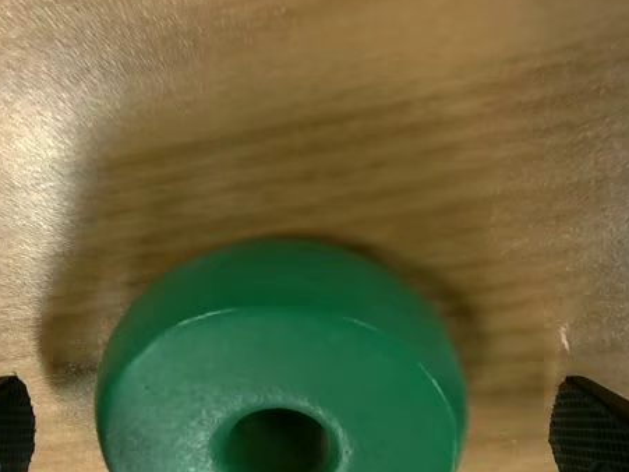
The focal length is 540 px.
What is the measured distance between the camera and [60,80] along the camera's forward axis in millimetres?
77

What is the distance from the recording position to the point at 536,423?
0.11 metres

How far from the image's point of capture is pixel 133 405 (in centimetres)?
7.9

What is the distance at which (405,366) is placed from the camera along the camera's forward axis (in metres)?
0.07

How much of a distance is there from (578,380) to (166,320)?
0.07 metres

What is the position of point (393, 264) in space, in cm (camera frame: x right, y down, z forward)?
(1.3, 0.5, 9.1)

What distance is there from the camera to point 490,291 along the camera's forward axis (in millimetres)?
93

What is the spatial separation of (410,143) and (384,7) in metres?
0.02

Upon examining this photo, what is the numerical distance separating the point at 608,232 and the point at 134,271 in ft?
0.26

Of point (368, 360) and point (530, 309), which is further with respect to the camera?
point (530, 309)

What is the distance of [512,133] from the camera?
0.266ft

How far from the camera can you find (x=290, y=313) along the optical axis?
72 mm

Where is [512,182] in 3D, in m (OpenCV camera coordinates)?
(0.030, -0.008, 0.084)

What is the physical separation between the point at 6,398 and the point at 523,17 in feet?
0.32

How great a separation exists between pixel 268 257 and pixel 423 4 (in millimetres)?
41

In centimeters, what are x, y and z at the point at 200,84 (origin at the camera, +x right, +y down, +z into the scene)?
(-1.7, -2.2, 7.8)

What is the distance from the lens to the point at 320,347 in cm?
7.4

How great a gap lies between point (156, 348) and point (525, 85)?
6.4cm

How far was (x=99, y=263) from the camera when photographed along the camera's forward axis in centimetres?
9.1

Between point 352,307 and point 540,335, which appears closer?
point 352,307
